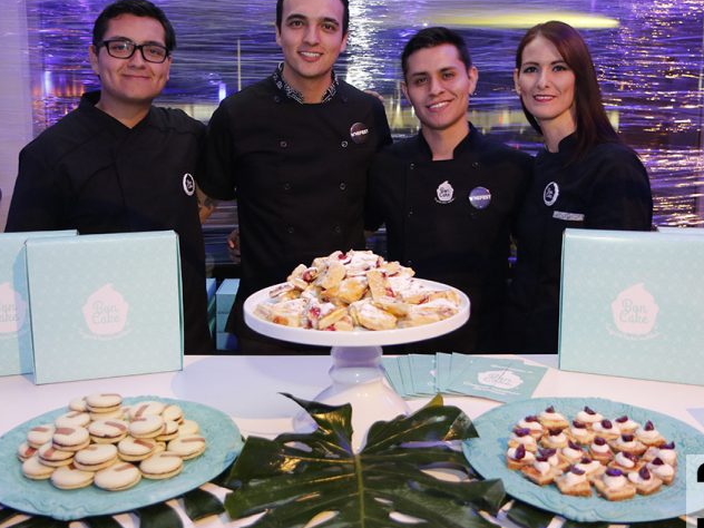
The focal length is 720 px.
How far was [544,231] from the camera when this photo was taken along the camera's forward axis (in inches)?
81.9

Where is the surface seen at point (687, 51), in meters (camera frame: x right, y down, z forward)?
(1.50, -0.95, 3.17)

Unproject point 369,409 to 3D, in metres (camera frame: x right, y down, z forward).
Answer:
(0.03, 0.25, 1.27)

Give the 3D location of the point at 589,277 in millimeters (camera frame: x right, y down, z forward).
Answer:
(497, 29, 1501)

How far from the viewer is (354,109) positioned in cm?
246

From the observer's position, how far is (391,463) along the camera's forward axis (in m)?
1.09

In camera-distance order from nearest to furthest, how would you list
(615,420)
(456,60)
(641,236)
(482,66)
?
(615,420) → (641,236) → (456,60) → (482,66)

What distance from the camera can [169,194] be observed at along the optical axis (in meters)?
2.26

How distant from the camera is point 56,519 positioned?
37.9 inches

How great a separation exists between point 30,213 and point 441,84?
1.32 metres

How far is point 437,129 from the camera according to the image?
231cm

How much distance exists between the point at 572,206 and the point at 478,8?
5.07 ft

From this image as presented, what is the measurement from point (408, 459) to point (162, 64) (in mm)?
1627

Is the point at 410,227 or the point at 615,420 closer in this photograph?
the point at 615,420

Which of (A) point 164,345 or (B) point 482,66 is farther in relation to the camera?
(B) point 482,66

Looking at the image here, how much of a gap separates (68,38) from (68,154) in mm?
1332

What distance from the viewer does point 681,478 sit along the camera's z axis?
105 cm

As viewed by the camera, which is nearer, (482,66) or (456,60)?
(456,60)

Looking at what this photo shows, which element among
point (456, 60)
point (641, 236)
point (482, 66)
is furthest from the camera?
point (482, 66)

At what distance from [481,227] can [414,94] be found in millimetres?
485

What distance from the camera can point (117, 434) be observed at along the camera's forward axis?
1111mm

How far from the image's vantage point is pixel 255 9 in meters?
3.21

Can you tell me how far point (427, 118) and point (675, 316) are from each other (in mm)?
1090
